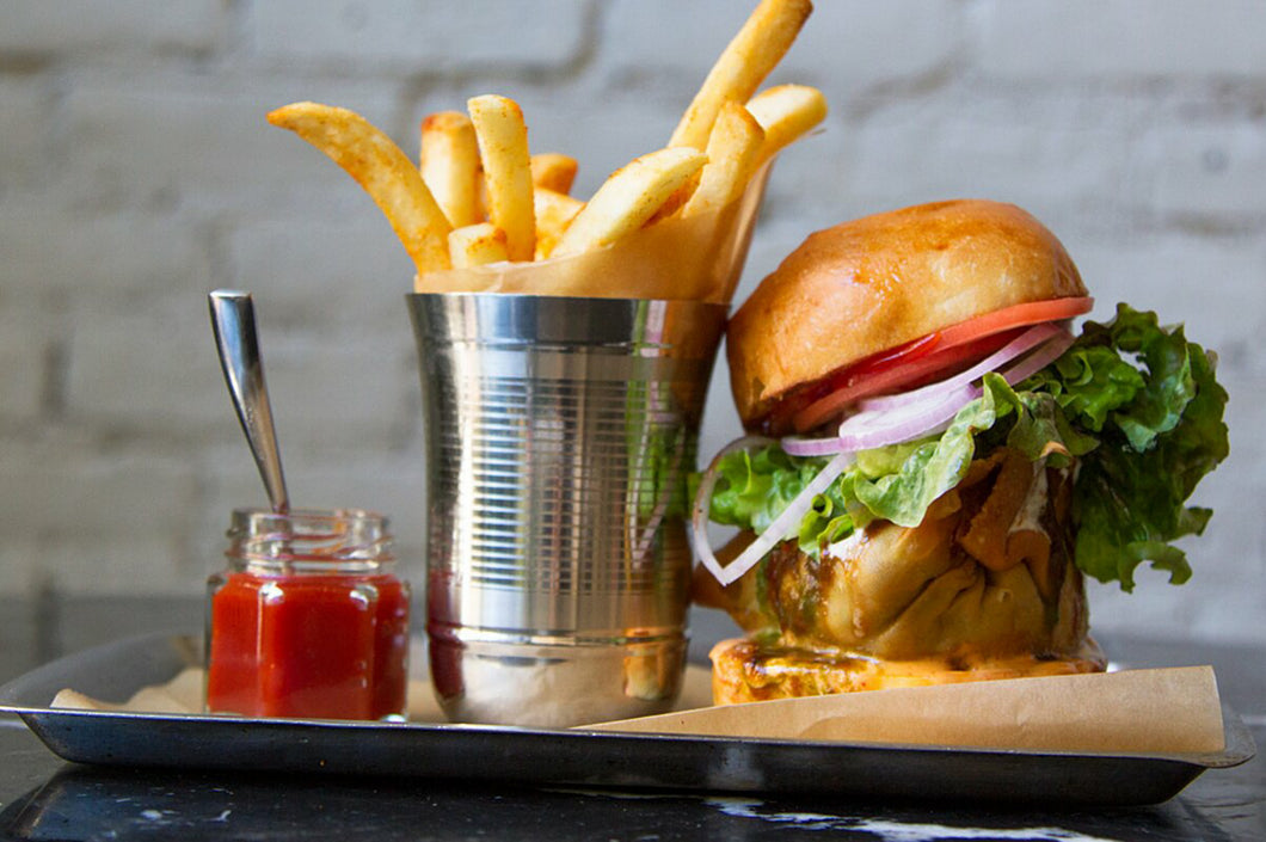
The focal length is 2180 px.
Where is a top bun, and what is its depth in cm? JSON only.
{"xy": [887, 292], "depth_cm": 55.6}
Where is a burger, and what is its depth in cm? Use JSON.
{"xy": [944, 459], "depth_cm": 52.8}
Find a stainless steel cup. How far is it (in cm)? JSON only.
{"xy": [560, 499], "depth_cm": 57.5}
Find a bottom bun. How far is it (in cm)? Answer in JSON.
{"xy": [861, 673], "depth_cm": 55.4}
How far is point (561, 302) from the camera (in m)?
0.56
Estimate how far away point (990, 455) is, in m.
0.54
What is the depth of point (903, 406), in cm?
55.4
